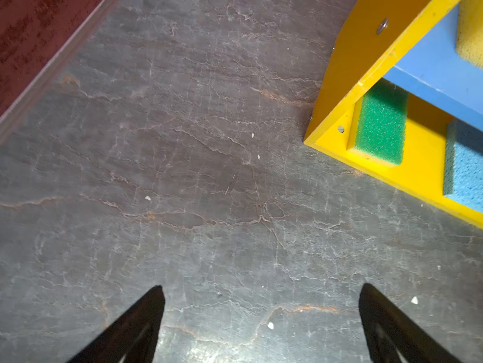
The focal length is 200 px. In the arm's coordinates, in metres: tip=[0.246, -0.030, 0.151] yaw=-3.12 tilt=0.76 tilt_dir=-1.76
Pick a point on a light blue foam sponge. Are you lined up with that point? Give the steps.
Light blue foam sponge: at (469, 187)
Where the gripper would land if lowered straight down: (236, 262)
Offset right in the image ≈ 0.325 m
Offset up in the image ≈ 0.090 m
Image right, in the arm's axes = (cos(yaw), sin(yaw)) = (cos(-3.12), sin(-3.12)) = (-1.000, -0.022)
Image up, in the arm's axes = (-sin(yaw), cos(yaw)) = (0.022, -1.000)
Move = offset right × image right + offset up × image up = 0.325 × (-1.000, -0.022) + 0.090 × (0.022, -1.000) = (-0.323, -0.097) m
Goal = tip + move = (0.246, -0.030) + (-0.323, -0.097) = (-0.077, -0.127) m
Distance to move = √((-0.323)² + (-0.097)²) = 0.337 m
Lined up (within 0.02 m)? 0.337 ≥ 0.02, so no
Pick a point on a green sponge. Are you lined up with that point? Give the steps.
Green sponge: at (379, 119)
Where the gripper would land if lowered straight down: (236, 262)
Offset right in the image ≈ 0.184 m
Offset up in the image ≈ 0.170 m
Image right, in the arm's axes = (cos(yaw), sin(yaw)) = (cos(-3.12), sin(-3.12)) = (-1.000, -0.022)
Image up, in the arm's axes = (-sin(yaw), cos(yaw)) = (0.022, -1.000)
Move = offset right × image right + offset up × image up = 0.184 × (-1.000, -0.022) + 0.170 × (0.022, -1.000) = (-0.180, -0.174) m
Goal = tip + move = (0.246, -0.030) + (-0.180, -0.174) = (0.066, -0.204) m
Distance to move = √((-0.180)² + (-0.174)²) = 0.250 m
Lined up (within 0.02 m)? 0.250 ≥ 0.02, so no
